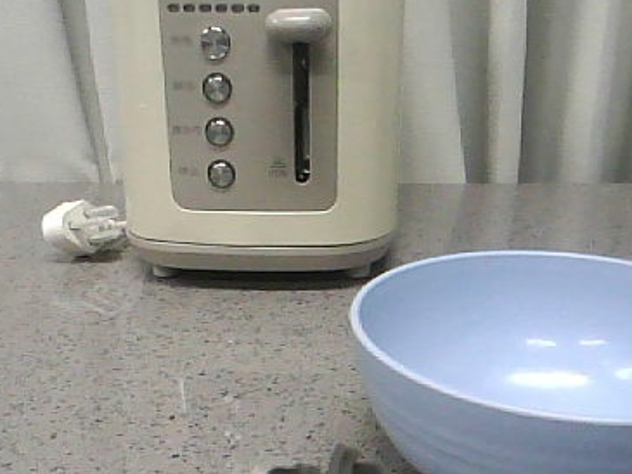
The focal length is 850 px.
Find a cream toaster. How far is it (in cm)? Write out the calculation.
Position in the image: (255, 102)
Opposite edges: (120, 112), (395, 112)
Size in the image = 395 − 120 = 275 px
True size ≈ 13.7 cm
Depth = focal length × true size / size in the image = 850 × 13.7 / 275 = 42.3 cm
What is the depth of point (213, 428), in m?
0.317
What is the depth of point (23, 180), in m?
0.686
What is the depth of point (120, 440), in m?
0.309
